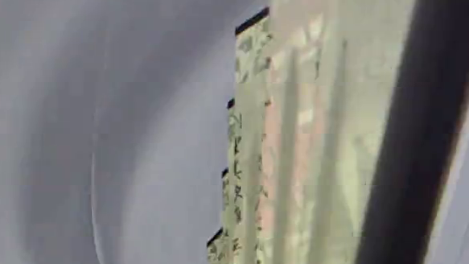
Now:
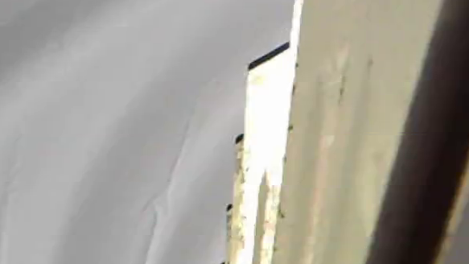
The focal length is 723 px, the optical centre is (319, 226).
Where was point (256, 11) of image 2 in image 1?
out of view
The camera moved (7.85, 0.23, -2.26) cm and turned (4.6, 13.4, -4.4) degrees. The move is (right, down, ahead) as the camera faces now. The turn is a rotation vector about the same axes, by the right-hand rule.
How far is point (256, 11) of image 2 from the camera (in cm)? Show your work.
In image 1: out of view, so can't triangulate
Estimated depth ≈ 126.7 cm
